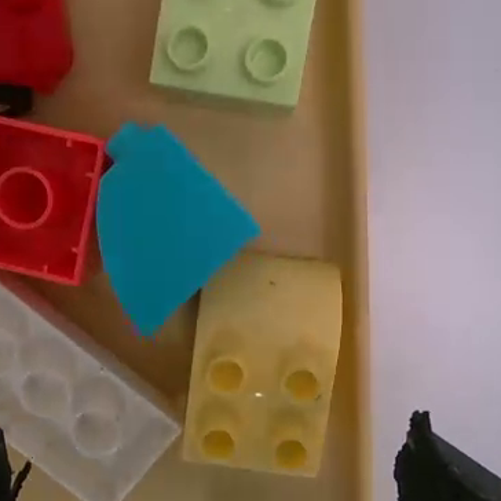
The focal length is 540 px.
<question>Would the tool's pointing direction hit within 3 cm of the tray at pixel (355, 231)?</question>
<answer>No</answer>
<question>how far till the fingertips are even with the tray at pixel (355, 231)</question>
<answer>About 5.4 cm</answer>
